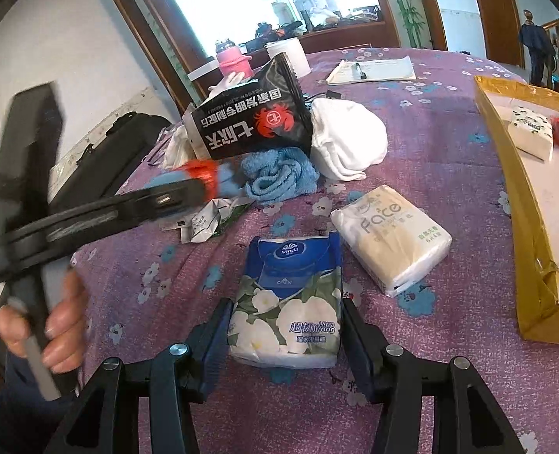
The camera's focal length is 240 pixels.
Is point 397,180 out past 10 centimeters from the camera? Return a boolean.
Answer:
true
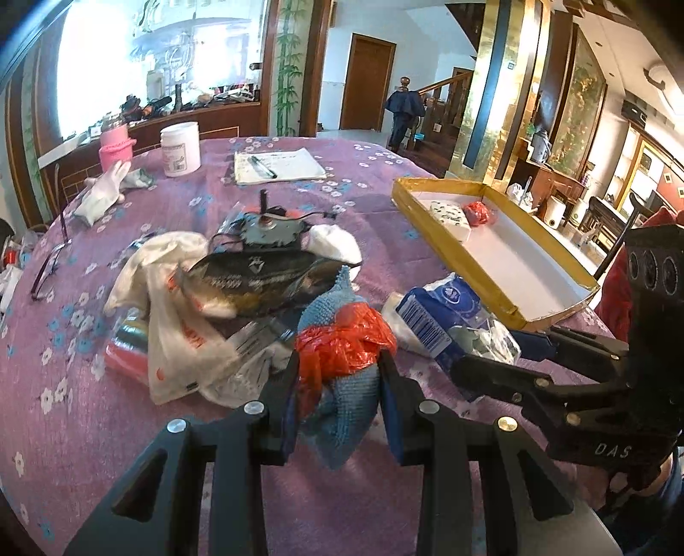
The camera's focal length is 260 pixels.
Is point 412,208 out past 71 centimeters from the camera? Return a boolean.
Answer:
false
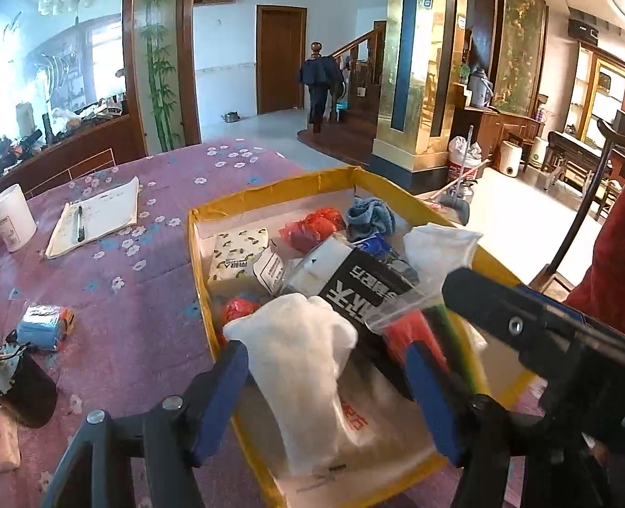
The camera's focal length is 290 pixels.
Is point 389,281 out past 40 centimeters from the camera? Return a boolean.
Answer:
false
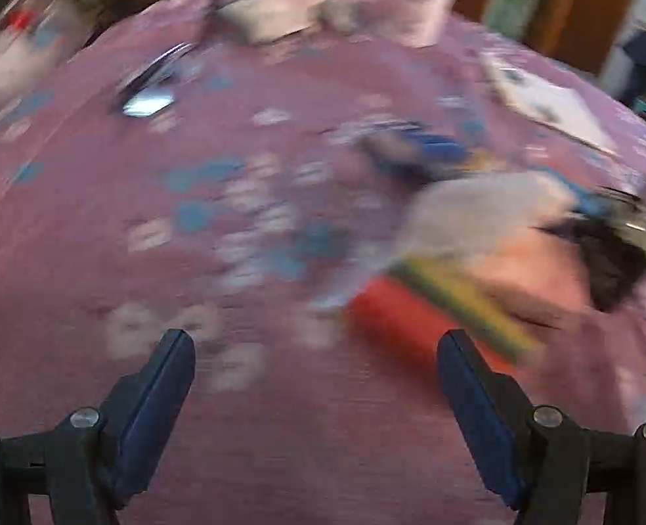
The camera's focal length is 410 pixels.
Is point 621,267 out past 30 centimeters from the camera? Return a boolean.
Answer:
false
